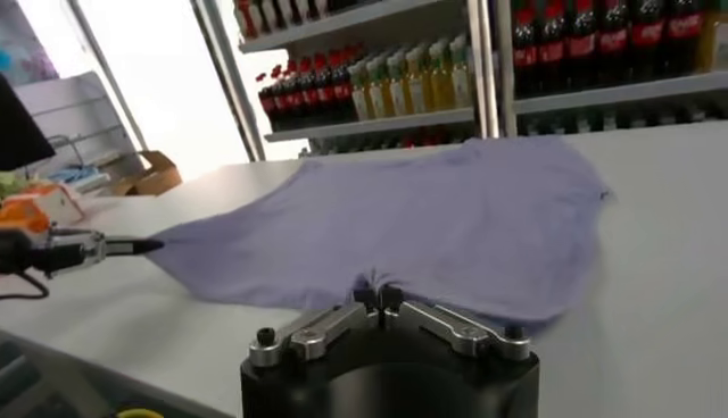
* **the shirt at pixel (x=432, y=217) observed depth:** 20 inches
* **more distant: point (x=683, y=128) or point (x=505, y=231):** Point (x=683, y=128)
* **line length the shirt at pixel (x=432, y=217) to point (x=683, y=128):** 16 inches
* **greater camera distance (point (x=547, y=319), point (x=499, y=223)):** Point (x=499, y=223)
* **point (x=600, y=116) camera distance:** 47 inches
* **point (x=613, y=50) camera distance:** 38 inches
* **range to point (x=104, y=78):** 110 inches
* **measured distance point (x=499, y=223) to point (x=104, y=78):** 132 inches
